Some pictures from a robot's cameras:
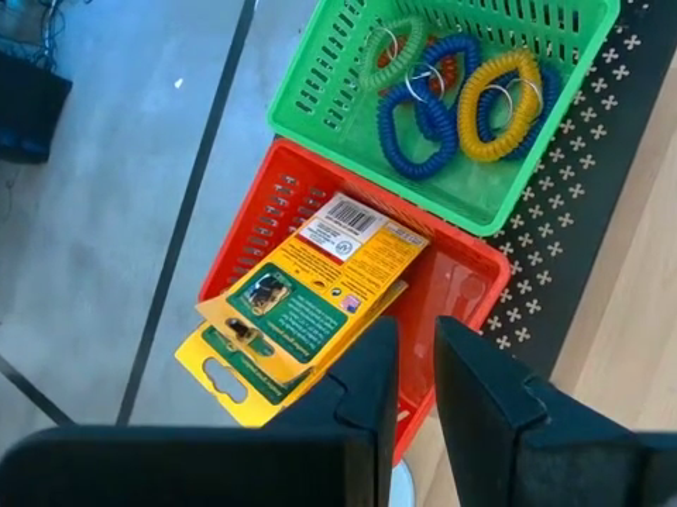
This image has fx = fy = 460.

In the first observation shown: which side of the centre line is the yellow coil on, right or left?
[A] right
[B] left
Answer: [A] right
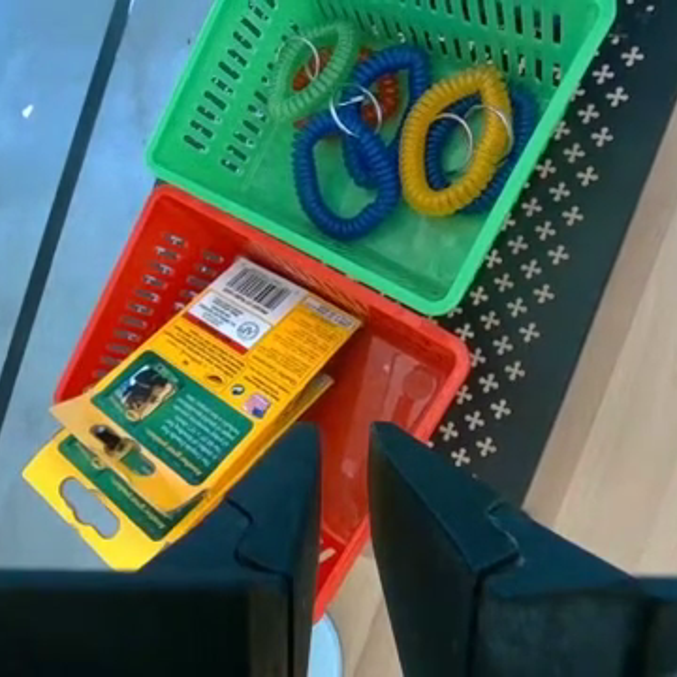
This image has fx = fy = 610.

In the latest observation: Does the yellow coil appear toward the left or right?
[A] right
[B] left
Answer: [A] right
